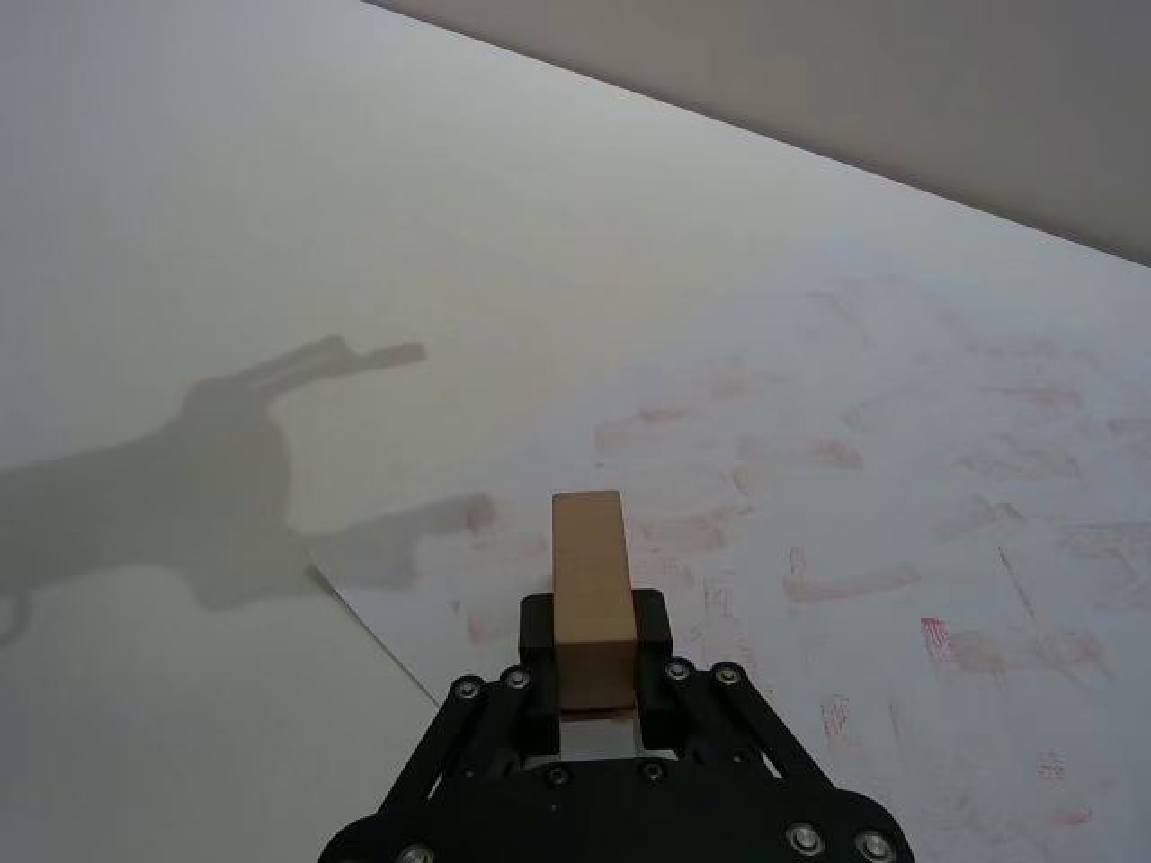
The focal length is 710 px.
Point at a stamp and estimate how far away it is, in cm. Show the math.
Location: (590, 576)
Edge pixels: (585, 491), (600, 712)
Size in the image = sqrt((600 - 585)**2 + (712 - 491)**2) = 222 px
True size ~ 5.3 cm
Depth = focal length * true size / size in the image = 710 * 5.3 / 222 = 17.0 cm
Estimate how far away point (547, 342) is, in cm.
28.1
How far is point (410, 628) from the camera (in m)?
0.189
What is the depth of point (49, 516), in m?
0.209
